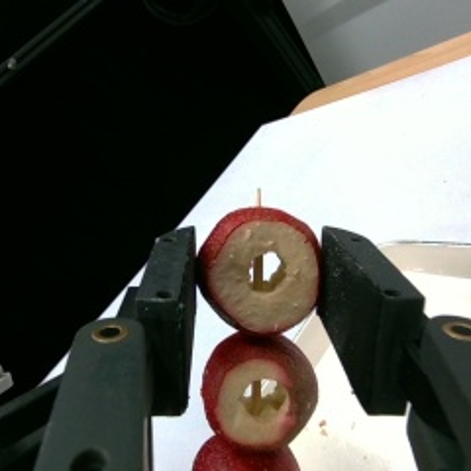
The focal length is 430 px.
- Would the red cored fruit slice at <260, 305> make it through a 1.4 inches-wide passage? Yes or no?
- Yes
